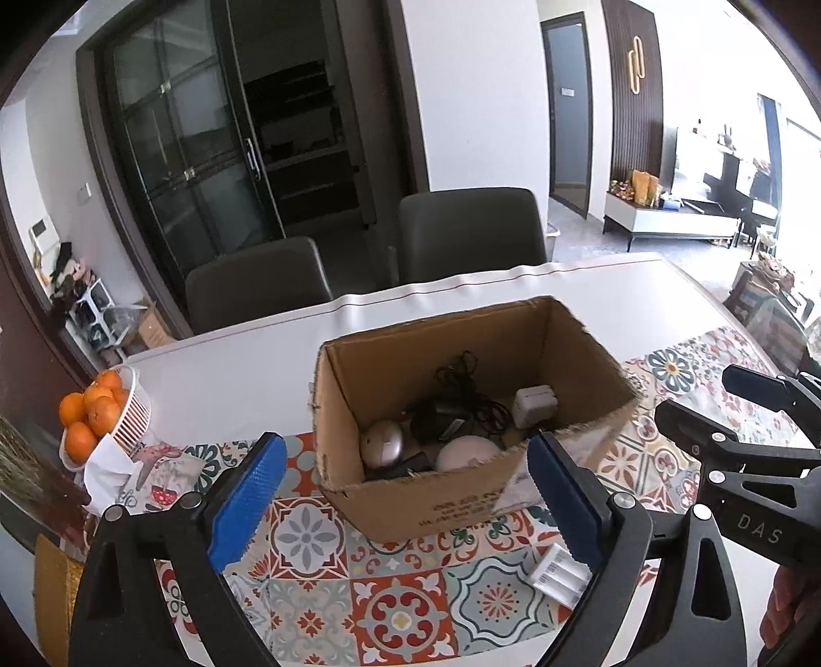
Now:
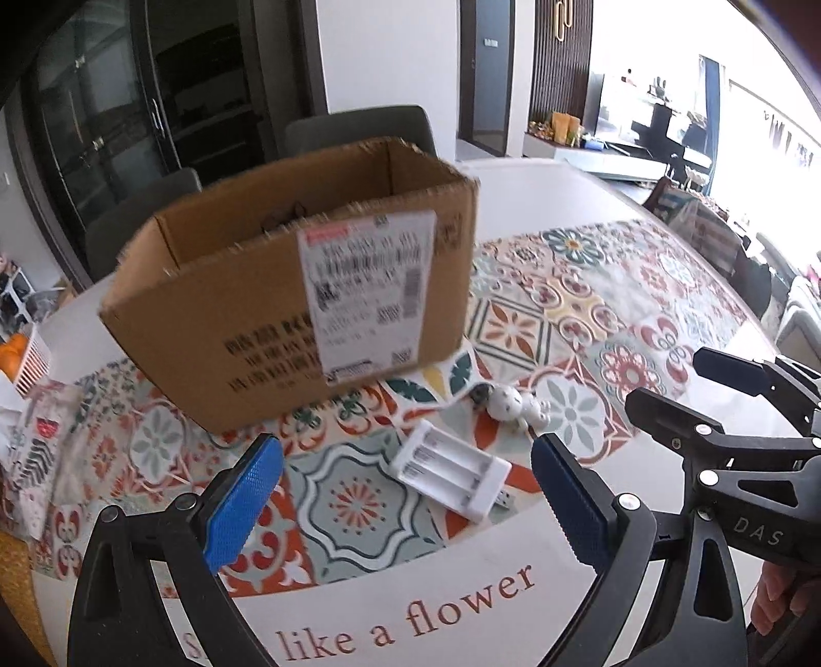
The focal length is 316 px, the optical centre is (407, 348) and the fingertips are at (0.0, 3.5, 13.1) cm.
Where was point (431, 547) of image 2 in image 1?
[546, 629]
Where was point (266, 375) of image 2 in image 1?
[450, 517]
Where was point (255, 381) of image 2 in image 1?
[439, 520]
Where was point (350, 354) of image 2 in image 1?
[515, 500]
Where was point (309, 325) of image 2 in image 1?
[501, 492]
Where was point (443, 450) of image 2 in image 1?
[565, 565]
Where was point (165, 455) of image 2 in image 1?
[318, 550]
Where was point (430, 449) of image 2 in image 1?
[557, 564]
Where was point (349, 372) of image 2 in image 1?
[508, 508]
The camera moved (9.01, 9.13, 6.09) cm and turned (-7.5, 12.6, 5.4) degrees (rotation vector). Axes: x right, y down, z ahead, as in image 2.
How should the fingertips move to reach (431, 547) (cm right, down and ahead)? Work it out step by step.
In image 1: (546, 629)
Lens distortion: too large to triangulate
Depth: about 18.3 cm
Right of the camera: about 1.7 cm
Down from the camera: about 13.4 cm
Offset = (right, down, depth) - fingertips = (1.7, 13.4, 18.3) - (0.0, 3.5, 13.1) = (1.7, 9.9, 5.2) cm
Would the fingertips close on that exact spot? no
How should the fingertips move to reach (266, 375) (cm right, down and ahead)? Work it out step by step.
In image 1: (450, 517)
Lens distortion: too large to triangulate
Depth: about 20.2 cm
Right of the camera: about -9.7 cm
Down from the camera: about 1.8 cm
Offset = (right, down, depth) - fingertips = (-9.7, 1.8, 20.2) - (0.0, 3.5, 13.1) = (-9.7, -1.7, 7.1) cm
Would the fingertips close on that exact spot? no
